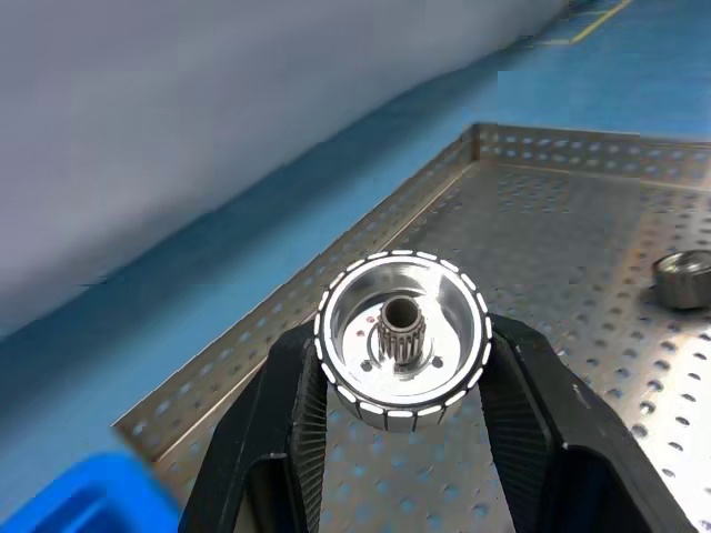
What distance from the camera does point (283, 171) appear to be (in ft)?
1.893

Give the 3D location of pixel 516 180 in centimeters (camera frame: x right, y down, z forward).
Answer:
(16.1, -9.4, 44.1)

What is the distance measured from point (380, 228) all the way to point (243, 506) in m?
0.355

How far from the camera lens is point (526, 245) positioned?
36.3 centimetres

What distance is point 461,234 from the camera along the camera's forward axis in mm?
390

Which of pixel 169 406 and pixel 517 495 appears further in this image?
pixel 169 406

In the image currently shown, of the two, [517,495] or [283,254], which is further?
[283,254]

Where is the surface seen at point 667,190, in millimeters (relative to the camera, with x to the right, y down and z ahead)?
(274, -73, 380)

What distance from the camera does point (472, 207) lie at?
1.382 feet

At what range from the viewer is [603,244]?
34.5 cm

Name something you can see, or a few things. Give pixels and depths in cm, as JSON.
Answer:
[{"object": "shiny metal roller", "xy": [402, 352], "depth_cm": 8.5}]

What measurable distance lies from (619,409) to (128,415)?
0.284m

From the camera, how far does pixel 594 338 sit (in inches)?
11.00

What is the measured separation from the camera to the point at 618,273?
1.047 feet

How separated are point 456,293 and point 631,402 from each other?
0.702 feet

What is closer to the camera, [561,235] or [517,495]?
[517,495]

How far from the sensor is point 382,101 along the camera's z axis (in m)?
0.693

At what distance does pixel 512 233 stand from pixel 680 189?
0.154 m
